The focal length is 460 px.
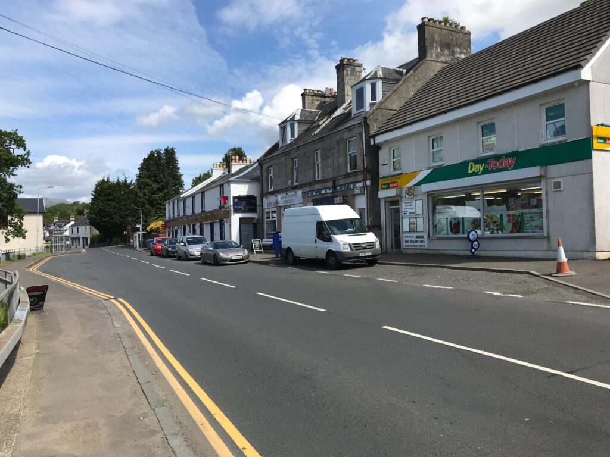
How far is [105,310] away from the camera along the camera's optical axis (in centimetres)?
1080

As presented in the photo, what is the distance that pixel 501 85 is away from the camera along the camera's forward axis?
16422 mm

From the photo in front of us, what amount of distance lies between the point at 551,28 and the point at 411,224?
9.27m

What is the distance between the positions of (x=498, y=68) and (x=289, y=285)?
12110 mm

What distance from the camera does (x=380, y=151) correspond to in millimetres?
22781

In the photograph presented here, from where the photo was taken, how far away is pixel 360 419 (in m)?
4.25

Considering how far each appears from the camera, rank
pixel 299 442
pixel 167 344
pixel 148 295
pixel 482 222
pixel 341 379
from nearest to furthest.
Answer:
pixel 299 442 → pixel 341 379 → pixel 167 344 → pixel 148 295 → pixel 482 222

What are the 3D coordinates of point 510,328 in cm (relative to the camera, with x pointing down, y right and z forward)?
(157, 323, 723)

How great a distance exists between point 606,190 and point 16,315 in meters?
15.2

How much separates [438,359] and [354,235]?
38.0 ft

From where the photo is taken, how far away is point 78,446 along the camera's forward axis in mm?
3928

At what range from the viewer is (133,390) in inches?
209

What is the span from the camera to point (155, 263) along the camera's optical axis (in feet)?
92.0

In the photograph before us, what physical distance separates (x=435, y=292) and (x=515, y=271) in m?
3.30

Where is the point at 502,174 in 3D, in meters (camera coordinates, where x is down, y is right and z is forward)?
(-1.91, 6.92, 16.11)

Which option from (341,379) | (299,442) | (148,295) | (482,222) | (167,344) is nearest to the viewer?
(299,442)

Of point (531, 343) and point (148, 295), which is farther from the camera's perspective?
point (148, 295)

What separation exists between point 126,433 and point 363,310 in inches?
230

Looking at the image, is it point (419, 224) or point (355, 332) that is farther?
point (419, 224)

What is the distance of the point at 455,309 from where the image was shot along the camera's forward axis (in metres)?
8.91

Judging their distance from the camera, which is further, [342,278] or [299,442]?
[342,278]

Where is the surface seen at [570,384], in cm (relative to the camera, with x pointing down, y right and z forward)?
(163, 276, 478)

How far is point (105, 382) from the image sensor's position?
560 cm
